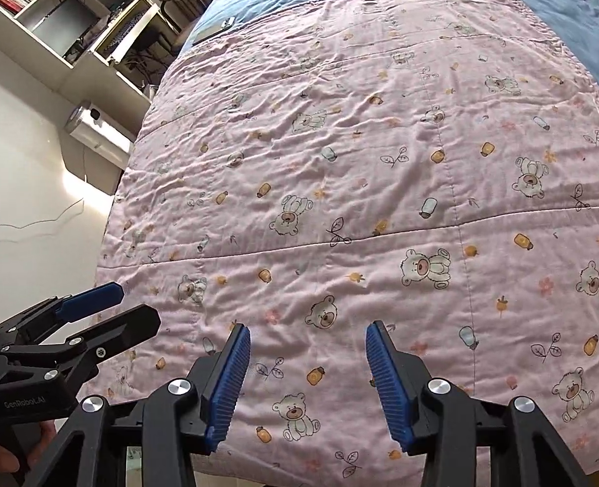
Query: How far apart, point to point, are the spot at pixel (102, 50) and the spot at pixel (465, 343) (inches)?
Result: I'd say 70.7 in.
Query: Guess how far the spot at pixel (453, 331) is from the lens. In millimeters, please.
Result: The camera is 274 mm from the spot at pixel (453, 331).
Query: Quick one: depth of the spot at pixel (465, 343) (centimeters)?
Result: About 26.5 cm from the camera.
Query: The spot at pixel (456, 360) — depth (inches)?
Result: That's 10.4 in.
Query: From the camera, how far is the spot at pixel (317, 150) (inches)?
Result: Roughly 16.6 in from the viewpoint.
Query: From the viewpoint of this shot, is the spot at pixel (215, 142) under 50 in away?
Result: Yes
